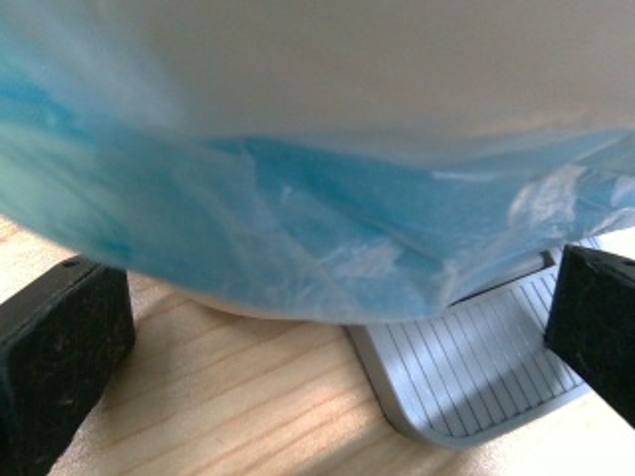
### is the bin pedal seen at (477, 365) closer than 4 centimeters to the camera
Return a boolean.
false

